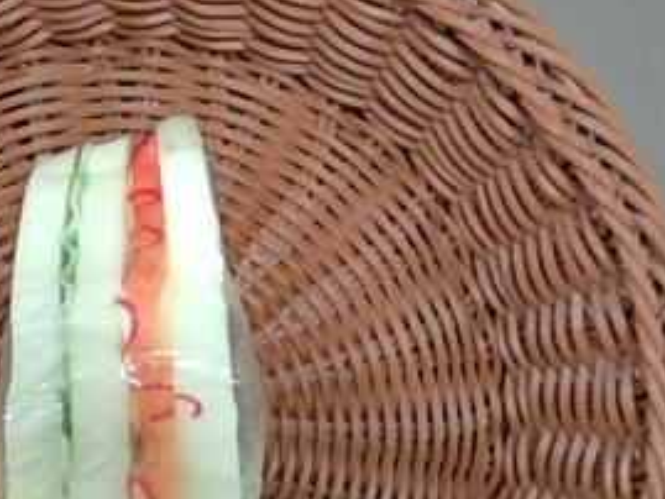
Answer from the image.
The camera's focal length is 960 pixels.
**Question:** How far away does the spot at pixel <384, 90> sit from the point where this was shot?
A. 97.3 cm
B. 50.9 cm
C. 26.6 cm
D. 13.9 cm
**Answer:** C

**Question:** Which object, the spot at pixel <574, 265> or the spot at pixel <100, 347>, has more distance to the camera?
A. the spot at pixel <574, 265>
B. the spot at pixel <100, 347>
**Answer:** A

**Question:** In terms of depth, which comes first from the camera: the spot at pixel <332, 468> or the spot at pixel <67, 389>?
A. the spot at pixel <67, 389>
B. the spot at pixel <332, 468>
**Answer:** A

**Question:** Let me know the depth of the spot at pixel <473, 436>.
A. 15.8 cm
B. 93.8 cm
C. 28.6 cm
D. 51.8 cm
**Answer:** C

**Question:** How far off is the spot at pixel <332, 468> from the spot at pixel <473, 436>?
A. 4.3 cm
B. 8.1 cm
**Answer:** A

**Question:** how far apart the spot at pixel <384, 90> and the spot at pixel <100, 347>
A. 11.0 cm
B. 20.6 cm
C. 38.8 cm
**Answer:** A

**Question:** How far away does the spot at pixel <92, 1> sit from the point where this was shot?
A. 53.8 cm
B. 112.9 cm
C. 12.2 cm
D. 25.6 cm
**Answer:** D

**Question:** What's the length of the vector from the spot at pixel <67, 389> to the spot at pixel <92, 1>?
A. 11.4 cm
B. 5.5 cm
C. 2.7 cm
**Answer:** A

